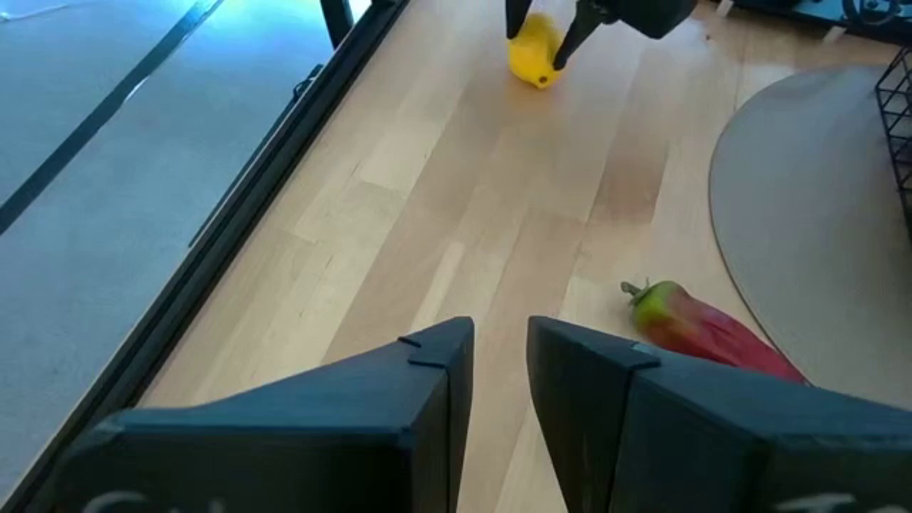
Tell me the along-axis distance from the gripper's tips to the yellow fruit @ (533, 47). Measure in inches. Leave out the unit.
13.6

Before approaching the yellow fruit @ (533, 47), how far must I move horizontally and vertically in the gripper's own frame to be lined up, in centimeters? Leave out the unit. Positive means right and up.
(+5.3, +9.3)

